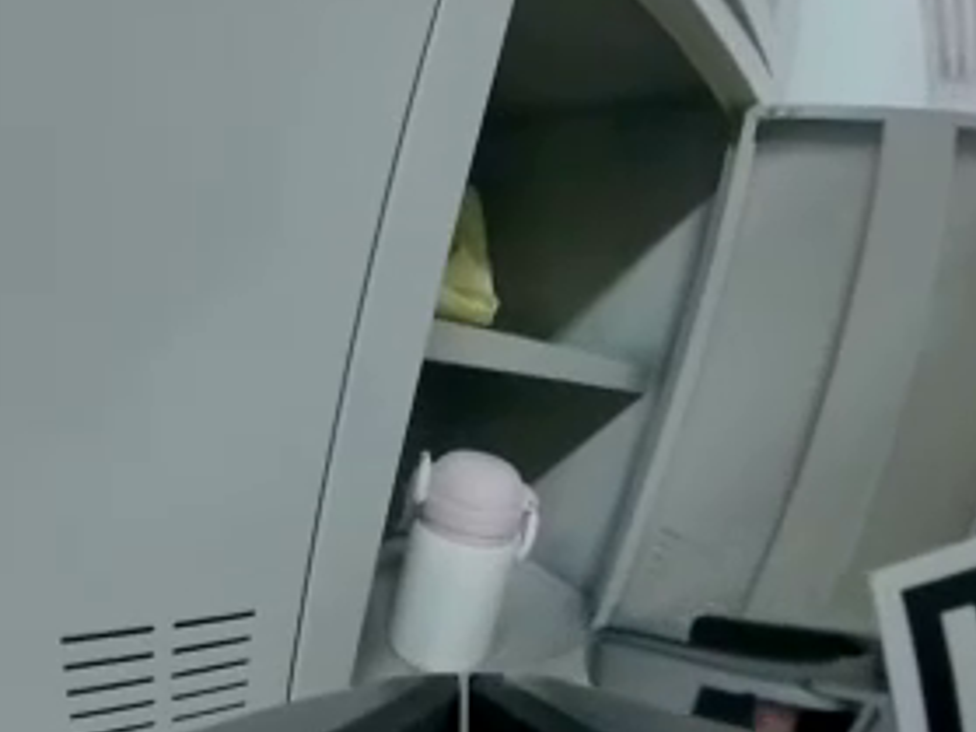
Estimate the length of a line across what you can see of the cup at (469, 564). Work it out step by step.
True span ≈ 6.1 cm
Endpoints: (404, 554), (507, 570)
Apparent span = √((507 − 404)² + (570 − 554)²) = 104 px
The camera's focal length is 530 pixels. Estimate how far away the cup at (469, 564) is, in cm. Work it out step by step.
Depth = focal length × true span / apparent span = 530 × 6.1 / 104 = 31.1 cm
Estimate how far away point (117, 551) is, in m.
0.13
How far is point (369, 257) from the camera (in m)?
0.16
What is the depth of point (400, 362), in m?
0.18
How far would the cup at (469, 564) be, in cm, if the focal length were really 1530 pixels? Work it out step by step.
Depth = focal length × true span / apparent span = 1530 × 6.1 / 104 = 89.7 cm
